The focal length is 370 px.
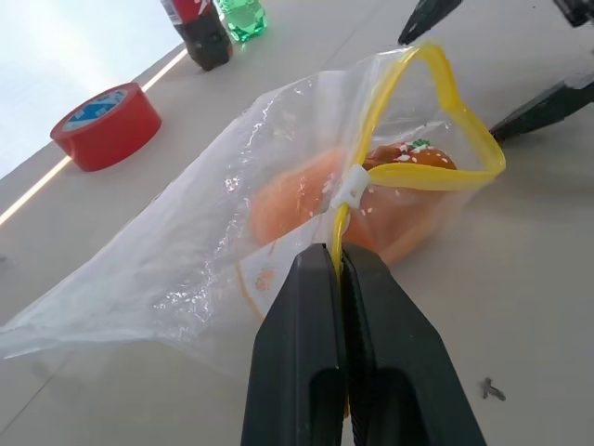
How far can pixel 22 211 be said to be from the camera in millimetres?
426

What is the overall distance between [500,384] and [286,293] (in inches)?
4.13

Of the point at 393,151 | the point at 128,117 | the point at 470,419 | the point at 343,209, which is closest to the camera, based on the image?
the point at 470,419

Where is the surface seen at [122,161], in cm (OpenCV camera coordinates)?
(-20.5, -7.5, 42.6)

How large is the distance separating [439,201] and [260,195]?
9.4 centimetres

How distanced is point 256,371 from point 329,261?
0.03 metres

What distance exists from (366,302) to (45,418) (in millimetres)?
218

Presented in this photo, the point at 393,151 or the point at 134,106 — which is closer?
the point at 393,151

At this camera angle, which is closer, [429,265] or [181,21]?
[429,265]

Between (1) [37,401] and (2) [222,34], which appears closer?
(1) [37,401]

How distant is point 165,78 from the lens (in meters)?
0.59

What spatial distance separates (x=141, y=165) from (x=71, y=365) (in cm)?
24.0

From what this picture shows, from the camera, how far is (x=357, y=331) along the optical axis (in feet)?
0.22

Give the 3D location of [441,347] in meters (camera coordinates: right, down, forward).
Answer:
(0.025, 0.021, 0.062)

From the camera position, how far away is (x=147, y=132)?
0.43 meters

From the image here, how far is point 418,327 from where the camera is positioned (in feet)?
0.21

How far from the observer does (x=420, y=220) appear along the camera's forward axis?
6.28 inches

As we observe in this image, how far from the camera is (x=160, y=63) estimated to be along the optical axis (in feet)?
2.18

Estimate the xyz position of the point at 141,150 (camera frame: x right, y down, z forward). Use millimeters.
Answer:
(-184, -89, 431)

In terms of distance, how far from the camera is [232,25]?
53.9cm

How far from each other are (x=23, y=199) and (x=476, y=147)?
0.51 meters

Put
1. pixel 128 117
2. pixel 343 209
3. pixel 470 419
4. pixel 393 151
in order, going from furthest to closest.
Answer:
pixel 128 117
pixel 393 151
pixel 343 209
pixel 470 419

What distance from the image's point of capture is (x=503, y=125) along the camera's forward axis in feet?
0.68
